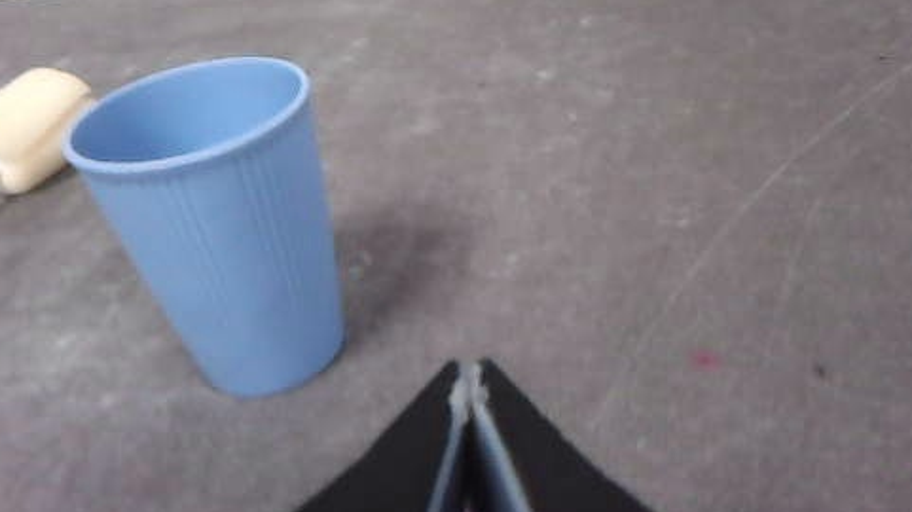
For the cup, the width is 2.7 inches.
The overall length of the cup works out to 4.8 inches.
